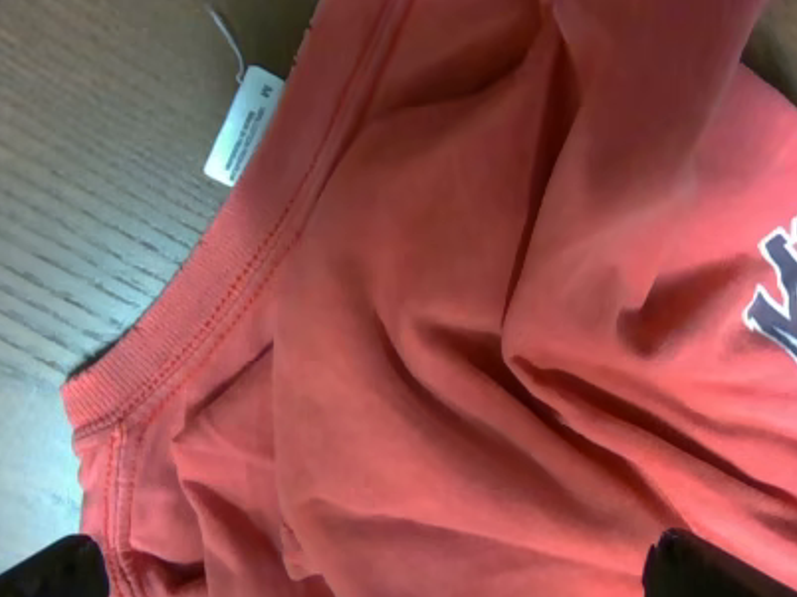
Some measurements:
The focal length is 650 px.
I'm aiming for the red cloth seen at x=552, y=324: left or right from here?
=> Right
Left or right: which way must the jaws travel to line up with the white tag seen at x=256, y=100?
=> Left
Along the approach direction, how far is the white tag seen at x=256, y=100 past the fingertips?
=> Approximately 11.4 cm
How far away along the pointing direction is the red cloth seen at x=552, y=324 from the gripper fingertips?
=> Approximately 9.2 cm
